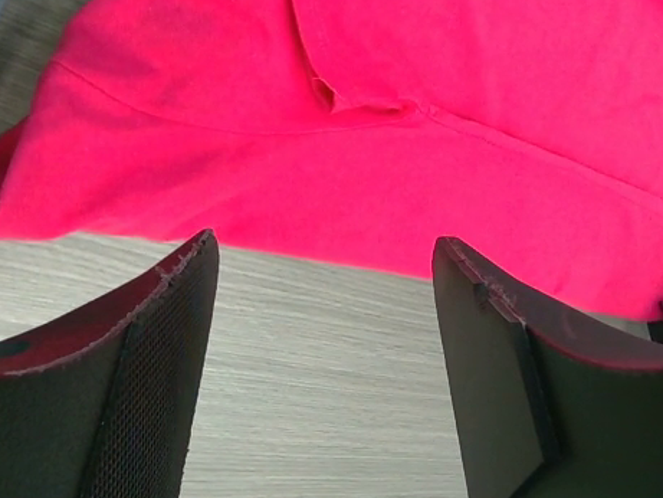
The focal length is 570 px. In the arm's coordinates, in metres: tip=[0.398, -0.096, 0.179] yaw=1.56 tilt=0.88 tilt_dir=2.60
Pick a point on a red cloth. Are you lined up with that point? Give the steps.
Red cloth: pixel (371, 43)
Going straight down, the gripper lands at: (168, 175)
Error right in the picture ≈ 0.123 m
Error up in the picture ≈ 0.068 m
Picture right, in the arm's axes = (cos(yaw), sin(yaw)) = (cos(1.56), sin(1.56)) = (0.011, 1.000)
Picture up, in the arm's axes = (-sin(yaw), cos(yaw)) = (-1.000, 0.011)
Move = error right * picture right + error up * picture up = 0.123 * (0.011, 1.000) + 0.068 * (-1.000, 0.011) = (-0.067, 0.124) m
New position = tip + move = (0.398, -0.096) + (-0.067, 0.124) = (0.331, 0.028) m
Distance to move = sqrt((-0.067)^2 + 0.124^2) = 0.141 m
Lined up (within 0.02 m)? 0.141 >= 0.02, so no
